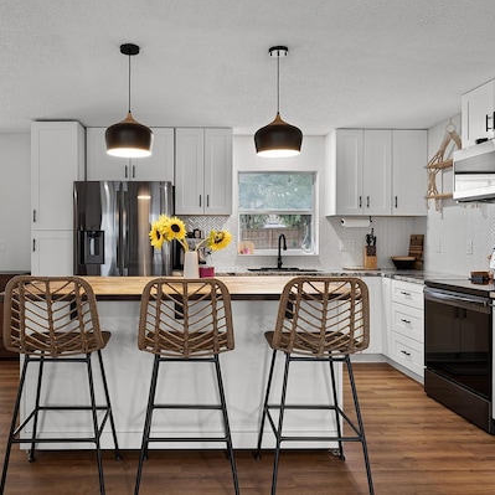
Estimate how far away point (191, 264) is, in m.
3.08
